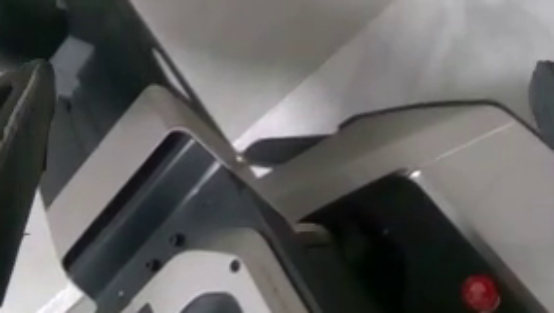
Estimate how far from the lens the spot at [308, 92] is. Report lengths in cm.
103.7 centimetres
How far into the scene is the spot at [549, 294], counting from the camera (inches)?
19.6 inches
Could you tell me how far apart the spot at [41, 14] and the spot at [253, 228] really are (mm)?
256 millimetres
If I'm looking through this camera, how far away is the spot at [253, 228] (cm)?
38.3 centimetres
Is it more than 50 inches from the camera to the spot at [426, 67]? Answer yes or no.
no
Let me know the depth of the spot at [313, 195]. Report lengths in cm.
60.5 centimetres
